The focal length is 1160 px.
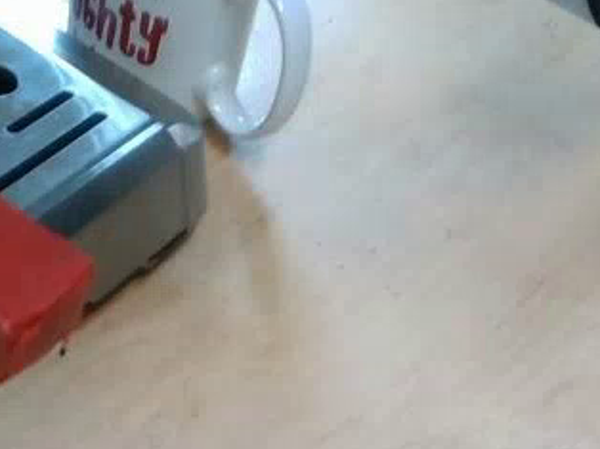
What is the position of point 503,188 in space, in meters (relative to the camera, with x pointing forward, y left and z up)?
(0.534, -0.091, 0.016)

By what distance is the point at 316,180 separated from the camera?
50.8 centimetres

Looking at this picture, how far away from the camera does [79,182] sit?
388 millimetres

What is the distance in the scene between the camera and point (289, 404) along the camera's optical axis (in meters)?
0.41

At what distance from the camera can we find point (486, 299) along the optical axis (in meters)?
0.48

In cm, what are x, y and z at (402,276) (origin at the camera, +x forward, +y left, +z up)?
(47.7, -4.2, -2.1)

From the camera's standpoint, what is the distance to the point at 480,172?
0.54 m

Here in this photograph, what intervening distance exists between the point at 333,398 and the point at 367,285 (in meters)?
0.06

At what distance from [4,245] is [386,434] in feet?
0.86

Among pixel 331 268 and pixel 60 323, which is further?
pixel 331 268

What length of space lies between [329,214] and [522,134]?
0.12 meters

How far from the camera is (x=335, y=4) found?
0.61 meters

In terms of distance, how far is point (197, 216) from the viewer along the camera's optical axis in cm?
44.8

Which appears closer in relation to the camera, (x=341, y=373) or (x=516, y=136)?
(x=341, y=373)

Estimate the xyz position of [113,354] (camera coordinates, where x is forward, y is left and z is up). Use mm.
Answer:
(410, 67, -46)

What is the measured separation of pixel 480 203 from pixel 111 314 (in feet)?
0.60

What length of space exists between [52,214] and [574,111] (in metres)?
0.31

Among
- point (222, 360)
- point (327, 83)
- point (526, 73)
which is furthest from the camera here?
point (526, 73)

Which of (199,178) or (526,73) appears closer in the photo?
(199,178)

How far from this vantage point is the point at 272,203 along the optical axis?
1.611 ft

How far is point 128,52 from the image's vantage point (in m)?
0.48

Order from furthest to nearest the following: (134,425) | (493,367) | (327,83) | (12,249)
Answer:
(327,83) → (493,367) → (134,425) → (12,249)

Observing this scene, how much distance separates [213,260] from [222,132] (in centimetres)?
8.1
